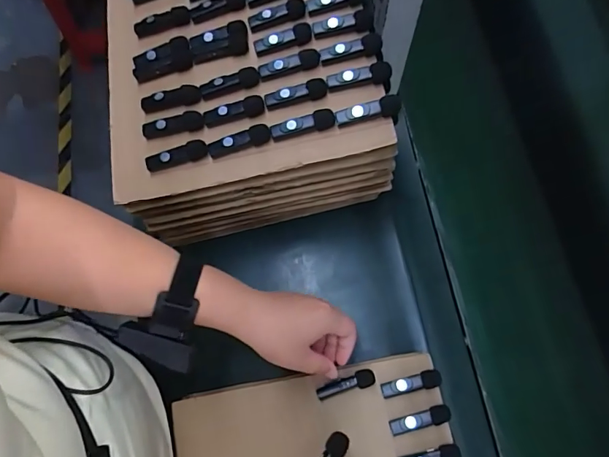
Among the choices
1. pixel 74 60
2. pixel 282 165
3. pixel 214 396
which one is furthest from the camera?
pixel 74 60

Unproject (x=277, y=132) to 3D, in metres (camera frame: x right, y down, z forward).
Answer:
(-0.027, -0.095, 0.428)

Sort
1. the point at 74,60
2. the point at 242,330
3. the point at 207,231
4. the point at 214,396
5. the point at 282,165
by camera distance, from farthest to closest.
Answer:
the point at 74,60 → the point at 207,231 → the point at 214,396 → the point at 282,165 → the point at 242,330

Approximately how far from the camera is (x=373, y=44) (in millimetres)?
440

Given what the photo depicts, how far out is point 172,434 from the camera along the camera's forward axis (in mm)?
477

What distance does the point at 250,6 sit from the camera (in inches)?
19.07

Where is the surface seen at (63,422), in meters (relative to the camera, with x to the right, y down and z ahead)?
(-0.173, 0.139, 0.310)

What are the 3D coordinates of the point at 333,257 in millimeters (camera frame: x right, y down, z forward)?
(39, 39, 584)

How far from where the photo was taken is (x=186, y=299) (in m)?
0.365

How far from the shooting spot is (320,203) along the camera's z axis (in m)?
0.540

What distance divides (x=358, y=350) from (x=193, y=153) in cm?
30.3

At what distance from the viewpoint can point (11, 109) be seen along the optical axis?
1635mm

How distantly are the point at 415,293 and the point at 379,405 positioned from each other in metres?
0.158

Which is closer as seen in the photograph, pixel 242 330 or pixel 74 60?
pixel 242 330

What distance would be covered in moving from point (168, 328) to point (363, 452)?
0.244 metres

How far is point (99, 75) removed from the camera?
58.72 inches

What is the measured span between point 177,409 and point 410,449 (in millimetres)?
258

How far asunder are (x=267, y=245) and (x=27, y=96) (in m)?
1.483

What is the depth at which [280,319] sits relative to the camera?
0.392 metres

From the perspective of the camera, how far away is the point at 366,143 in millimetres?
422

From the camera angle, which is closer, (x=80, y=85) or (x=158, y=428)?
(x=158, y=428)

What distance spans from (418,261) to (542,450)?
0.262 metres
